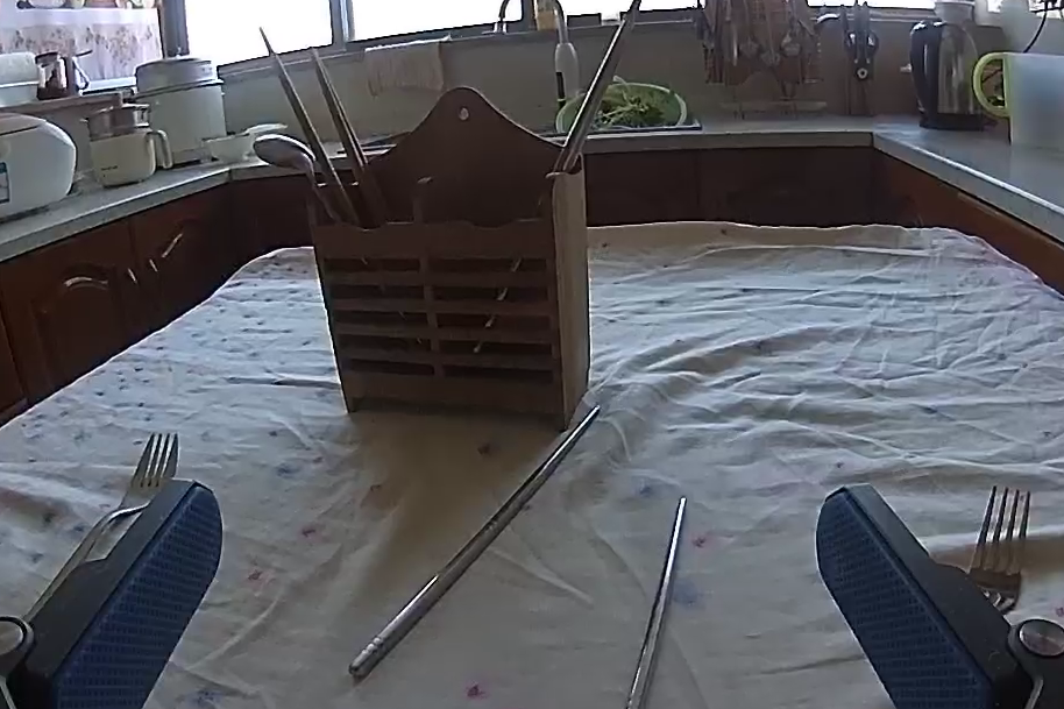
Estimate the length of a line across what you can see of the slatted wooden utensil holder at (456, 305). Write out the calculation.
True size ≈ 19.0 cm
Opposite edges: (450, 90), (450, 410)
Size in pixels = 410 - 90 = 320 px
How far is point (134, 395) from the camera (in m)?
0.461
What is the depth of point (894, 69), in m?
1.547
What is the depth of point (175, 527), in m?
0.090
